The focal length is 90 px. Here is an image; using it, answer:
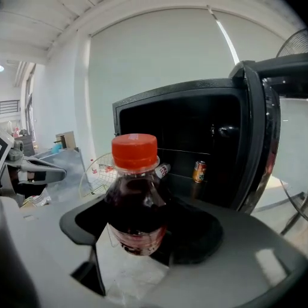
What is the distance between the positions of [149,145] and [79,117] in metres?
1.172

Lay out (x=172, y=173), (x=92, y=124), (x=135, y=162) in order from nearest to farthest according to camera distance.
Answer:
(x=135, y=162)
(x=172, y=173)
(x=92, y=124)

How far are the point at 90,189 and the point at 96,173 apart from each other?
0.232m

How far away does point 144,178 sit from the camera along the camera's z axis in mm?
79

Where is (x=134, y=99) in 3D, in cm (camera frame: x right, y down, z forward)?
(-4.8, -14.8, 21.9)

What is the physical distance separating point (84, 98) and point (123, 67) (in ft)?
1.970

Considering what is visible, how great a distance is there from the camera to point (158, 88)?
0.182 m

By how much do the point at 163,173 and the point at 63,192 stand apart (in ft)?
3.254

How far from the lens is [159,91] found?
7.22 inches

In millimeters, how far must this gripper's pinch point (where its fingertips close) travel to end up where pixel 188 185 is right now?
415

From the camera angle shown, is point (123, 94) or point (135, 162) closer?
point (135, 162)

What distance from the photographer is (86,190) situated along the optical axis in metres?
0.900

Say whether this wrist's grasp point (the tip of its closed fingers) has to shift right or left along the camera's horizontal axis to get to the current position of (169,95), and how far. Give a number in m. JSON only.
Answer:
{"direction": "right", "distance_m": 0.061}

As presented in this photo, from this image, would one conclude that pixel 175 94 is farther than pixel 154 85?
No

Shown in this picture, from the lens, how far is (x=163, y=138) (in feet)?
1.714

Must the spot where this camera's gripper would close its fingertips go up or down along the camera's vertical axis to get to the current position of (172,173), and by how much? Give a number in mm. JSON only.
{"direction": "down", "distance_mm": 75}

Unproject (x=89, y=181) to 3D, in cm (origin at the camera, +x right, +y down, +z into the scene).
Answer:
(-81.0, 35.9, 95.1)

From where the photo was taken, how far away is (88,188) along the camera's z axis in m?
0.921

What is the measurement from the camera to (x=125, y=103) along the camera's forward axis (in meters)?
0.237

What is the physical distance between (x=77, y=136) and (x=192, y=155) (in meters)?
1.137

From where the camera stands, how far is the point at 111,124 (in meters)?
0.893

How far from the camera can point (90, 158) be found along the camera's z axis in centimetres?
98.3

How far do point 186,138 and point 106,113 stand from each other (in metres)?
0.868

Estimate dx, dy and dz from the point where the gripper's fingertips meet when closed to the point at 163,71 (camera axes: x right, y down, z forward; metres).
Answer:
(0.129, -0.758, 0.522)

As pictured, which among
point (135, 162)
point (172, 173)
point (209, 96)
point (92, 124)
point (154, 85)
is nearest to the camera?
point (135, 162)

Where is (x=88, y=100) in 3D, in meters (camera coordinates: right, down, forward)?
(-0.799, -0.677, 0.854)
